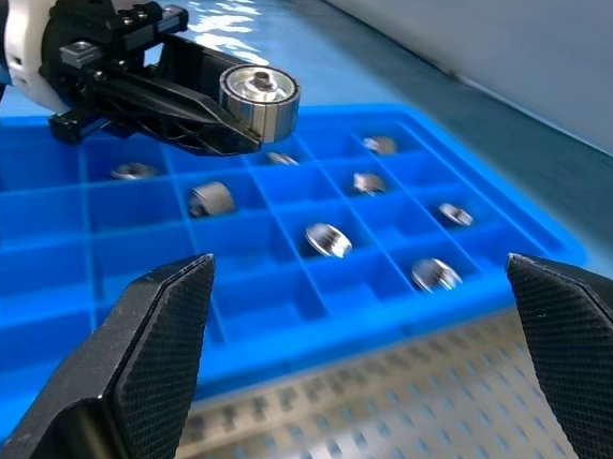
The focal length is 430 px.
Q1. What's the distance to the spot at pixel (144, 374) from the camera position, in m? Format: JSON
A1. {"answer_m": 0.065}

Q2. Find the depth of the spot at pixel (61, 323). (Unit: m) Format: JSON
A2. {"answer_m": 0.198}

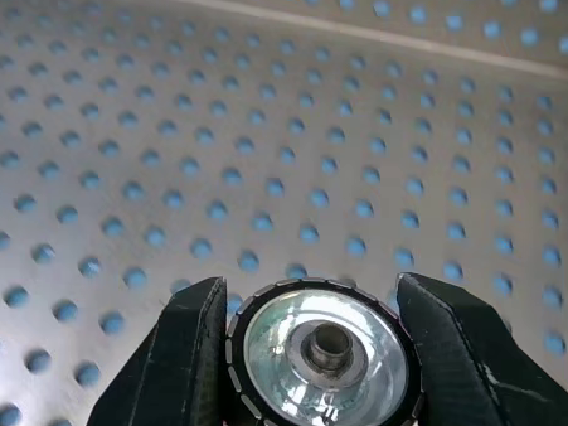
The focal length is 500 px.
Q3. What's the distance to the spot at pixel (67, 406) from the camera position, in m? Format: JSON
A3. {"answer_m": 0.126}

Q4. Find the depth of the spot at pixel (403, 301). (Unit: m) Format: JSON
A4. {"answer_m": 0.097}

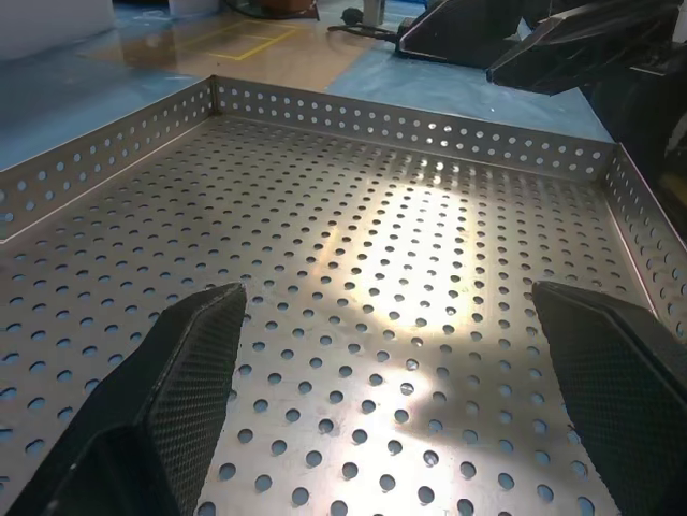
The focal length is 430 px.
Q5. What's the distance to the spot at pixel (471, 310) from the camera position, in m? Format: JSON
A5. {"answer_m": 0.239}

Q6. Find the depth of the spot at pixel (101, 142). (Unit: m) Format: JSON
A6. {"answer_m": 0.321}

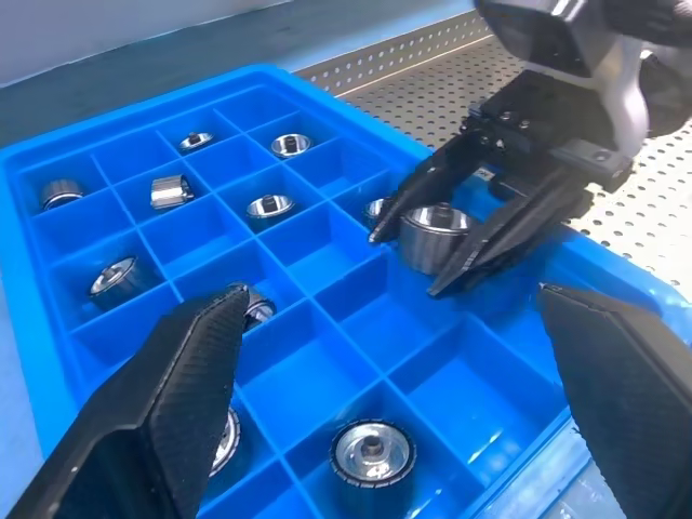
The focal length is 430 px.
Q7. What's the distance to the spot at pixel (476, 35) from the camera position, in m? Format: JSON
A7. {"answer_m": 0.555}

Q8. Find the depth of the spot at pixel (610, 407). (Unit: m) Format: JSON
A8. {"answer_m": 0.075}

